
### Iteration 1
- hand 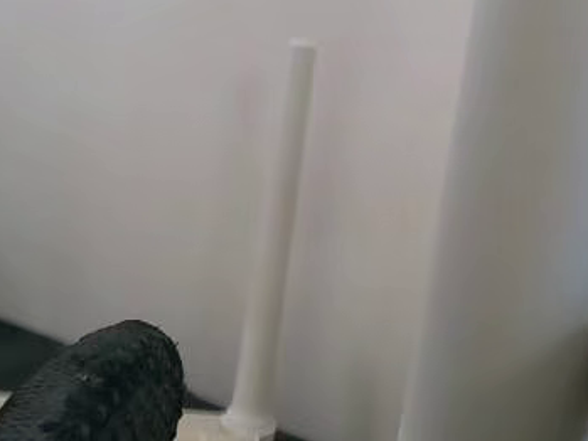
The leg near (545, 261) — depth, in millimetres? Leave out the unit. 89
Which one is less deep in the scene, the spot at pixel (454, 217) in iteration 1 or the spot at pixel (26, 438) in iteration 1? spot at pixel (26, 438) in iteration 1

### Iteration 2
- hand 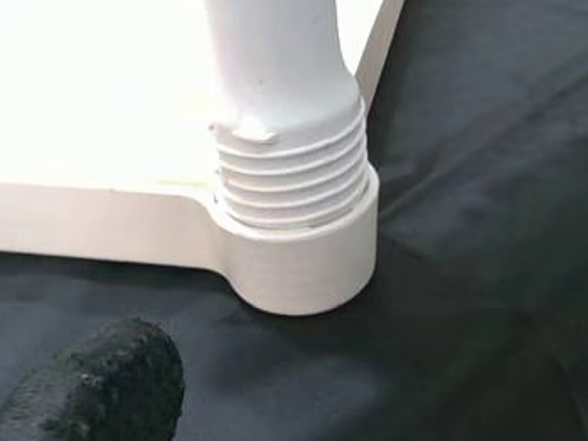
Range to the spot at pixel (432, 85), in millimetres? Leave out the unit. 366
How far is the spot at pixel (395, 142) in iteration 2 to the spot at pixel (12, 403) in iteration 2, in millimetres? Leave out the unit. 271
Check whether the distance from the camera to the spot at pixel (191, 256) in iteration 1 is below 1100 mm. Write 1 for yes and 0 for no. 1

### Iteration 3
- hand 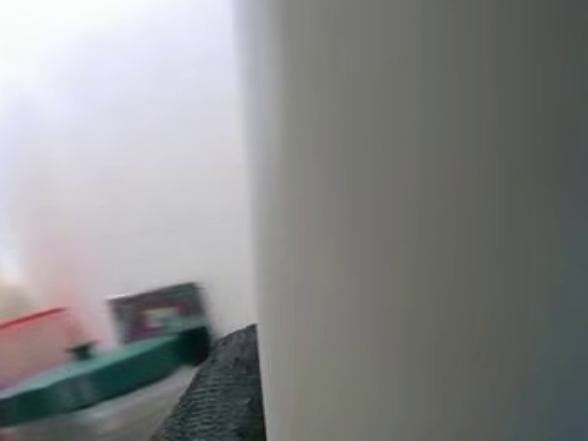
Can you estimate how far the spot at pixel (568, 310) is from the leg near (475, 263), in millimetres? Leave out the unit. 9

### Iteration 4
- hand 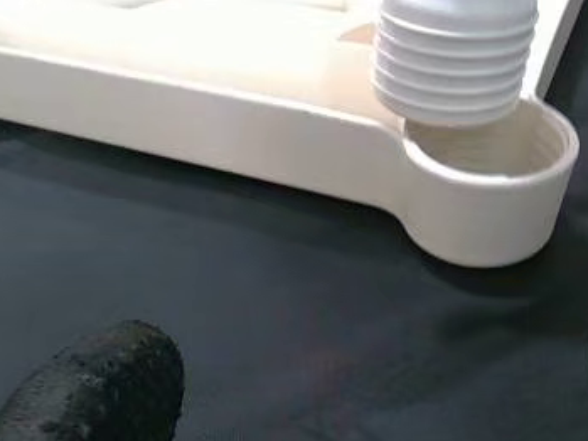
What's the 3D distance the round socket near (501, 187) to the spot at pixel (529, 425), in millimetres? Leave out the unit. 73
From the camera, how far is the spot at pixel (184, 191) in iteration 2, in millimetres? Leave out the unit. 245
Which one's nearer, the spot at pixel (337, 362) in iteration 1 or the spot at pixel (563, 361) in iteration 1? spot at pixel (563, 361) in iteration 1

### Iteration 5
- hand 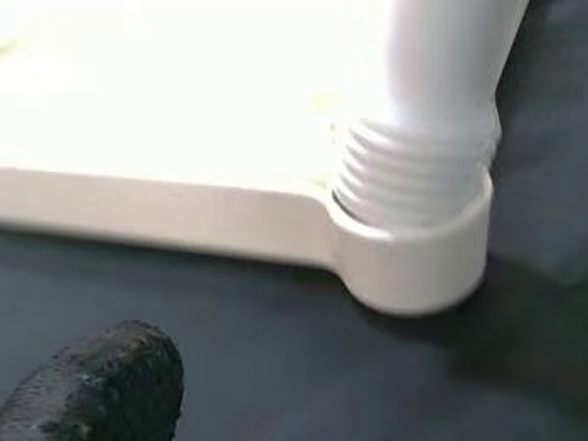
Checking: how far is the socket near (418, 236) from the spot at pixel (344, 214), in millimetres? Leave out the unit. 27
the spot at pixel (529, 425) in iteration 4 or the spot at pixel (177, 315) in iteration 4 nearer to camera spot at pixel (529, 425) in iteration 4
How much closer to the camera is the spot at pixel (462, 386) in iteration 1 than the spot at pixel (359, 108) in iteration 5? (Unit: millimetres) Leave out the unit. 113
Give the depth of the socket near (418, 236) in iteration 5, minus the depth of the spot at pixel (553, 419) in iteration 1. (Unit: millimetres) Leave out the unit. 126
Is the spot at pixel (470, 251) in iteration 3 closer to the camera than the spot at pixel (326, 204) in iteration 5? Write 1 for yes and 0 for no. 1
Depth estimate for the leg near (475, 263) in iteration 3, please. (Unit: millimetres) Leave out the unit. 56
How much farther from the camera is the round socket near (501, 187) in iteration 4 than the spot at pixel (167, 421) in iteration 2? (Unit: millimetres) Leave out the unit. 115
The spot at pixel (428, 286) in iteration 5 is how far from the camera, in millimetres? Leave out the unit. 224
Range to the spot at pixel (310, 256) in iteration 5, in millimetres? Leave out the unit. 260
